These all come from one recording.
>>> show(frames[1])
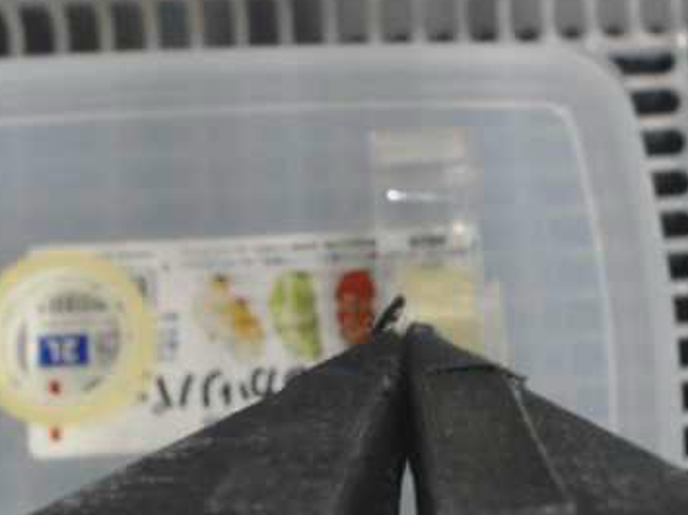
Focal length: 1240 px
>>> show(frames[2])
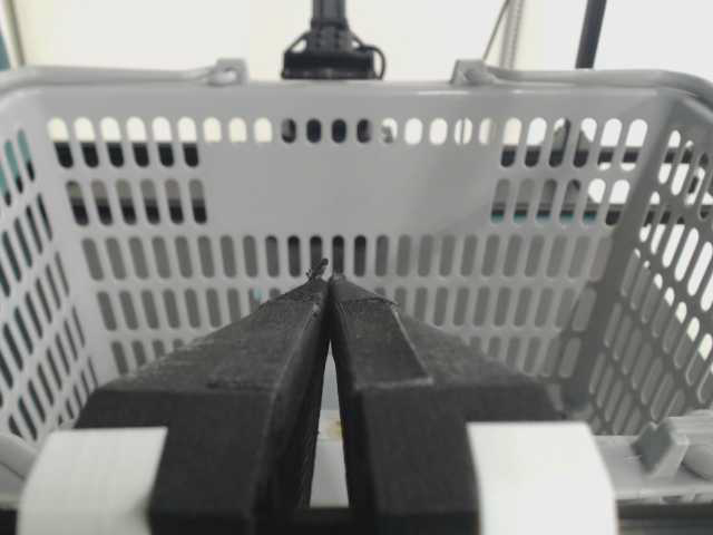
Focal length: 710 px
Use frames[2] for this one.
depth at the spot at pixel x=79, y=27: 969 mm
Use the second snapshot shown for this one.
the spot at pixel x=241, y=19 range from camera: 963 mm
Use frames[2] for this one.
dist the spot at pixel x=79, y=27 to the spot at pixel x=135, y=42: 77 mm
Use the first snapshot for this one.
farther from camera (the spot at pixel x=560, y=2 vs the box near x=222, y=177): The spot at pixel x=560, y=2
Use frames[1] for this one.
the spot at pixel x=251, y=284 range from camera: 320 mm
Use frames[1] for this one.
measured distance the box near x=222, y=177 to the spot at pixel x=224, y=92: 25 mm
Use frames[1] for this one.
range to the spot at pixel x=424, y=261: 323 mm
